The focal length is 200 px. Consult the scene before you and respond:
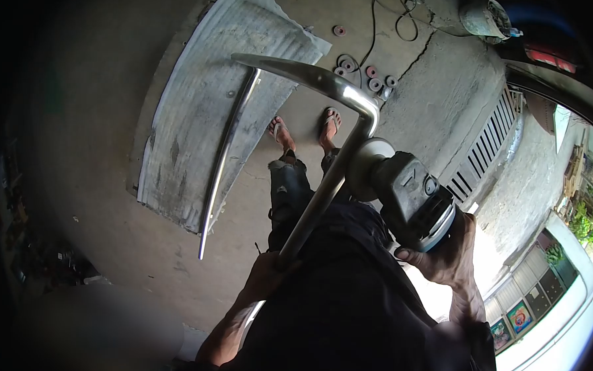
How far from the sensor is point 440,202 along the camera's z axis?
156mm

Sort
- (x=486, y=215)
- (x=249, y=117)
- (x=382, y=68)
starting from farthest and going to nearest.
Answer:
(x=486, y=215), (x=382, y=68), (x=249, y=117)

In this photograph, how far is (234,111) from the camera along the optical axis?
1.847ft

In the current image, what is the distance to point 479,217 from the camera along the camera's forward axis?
178.0 centimetres

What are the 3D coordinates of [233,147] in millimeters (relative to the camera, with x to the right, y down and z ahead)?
(-202, -124, 627)

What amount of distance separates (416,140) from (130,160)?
5.316 feet

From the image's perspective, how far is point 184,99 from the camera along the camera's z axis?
1.766 ft

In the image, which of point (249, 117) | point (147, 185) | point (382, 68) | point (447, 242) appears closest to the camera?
point (447, 242)

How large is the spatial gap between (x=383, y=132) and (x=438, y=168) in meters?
0.539

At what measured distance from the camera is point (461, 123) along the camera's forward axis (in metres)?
1.081

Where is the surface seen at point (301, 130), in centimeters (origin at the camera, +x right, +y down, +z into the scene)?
(3.1, -34.7, 124.7)

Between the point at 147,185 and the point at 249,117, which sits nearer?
the point at 249,117

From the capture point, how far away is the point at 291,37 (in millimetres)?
470

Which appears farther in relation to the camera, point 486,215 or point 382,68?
point 486,215

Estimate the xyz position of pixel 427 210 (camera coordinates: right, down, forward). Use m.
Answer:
(0.121, 0.022, 0.159)

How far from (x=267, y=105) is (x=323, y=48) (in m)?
0.232

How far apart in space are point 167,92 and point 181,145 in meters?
0.195

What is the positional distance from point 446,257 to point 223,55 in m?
0.683

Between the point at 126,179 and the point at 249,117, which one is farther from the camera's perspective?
the point at 126,179

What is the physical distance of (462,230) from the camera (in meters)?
0.161

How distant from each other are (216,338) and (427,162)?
1.517 meters

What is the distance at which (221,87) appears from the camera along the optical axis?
0.531 metres

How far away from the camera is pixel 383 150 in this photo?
0.689 ft
